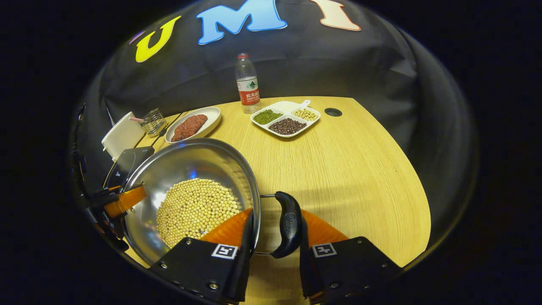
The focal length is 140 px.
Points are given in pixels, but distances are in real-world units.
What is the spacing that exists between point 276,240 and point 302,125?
0.915ft

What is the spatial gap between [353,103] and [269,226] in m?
0.529

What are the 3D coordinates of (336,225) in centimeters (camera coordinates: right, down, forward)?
(9.2, 11.4, 15.4)

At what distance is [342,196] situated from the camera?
0.186 m

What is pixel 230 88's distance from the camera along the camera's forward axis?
0.476 m

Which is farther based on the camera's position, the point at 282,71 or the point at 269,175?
the point at 282,71

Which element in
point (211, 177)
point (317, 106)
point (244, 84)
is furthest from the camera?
point (317, 106)

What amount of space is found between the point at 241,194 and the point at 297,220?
0.101 m

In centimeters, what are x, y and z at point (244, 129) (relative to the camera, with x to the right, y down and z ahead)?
(-7.2, -7.9, 35.5)

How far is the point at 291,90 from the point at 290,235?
0.528 metres

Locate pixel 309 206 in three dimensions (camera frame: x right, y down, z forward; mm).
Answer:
(56, 87, 184)

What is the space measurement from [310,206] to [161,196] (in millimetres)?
283

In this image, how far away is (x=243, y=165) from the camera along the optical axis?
158mm

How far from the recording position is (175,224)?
6.19 inches

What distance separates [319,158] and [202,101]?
0.563 metres

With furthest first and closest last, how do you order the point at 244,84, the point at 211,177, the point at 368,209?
the point at 244,84 > the point at 211,177 > the point at 368,209

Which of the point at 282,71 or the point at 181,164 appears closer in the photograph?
the point at 181,164

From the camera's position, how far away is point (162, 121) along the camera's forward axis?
0.447 meters

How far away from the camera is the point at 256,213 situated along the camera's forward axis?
4.60 inches

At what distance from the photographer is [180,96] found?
47.7cm

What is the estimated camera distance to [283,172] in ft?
0.784

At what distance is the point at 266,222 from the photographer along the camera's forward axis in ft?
0.568

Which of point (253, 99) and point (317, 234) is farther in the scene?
point (253, 99)
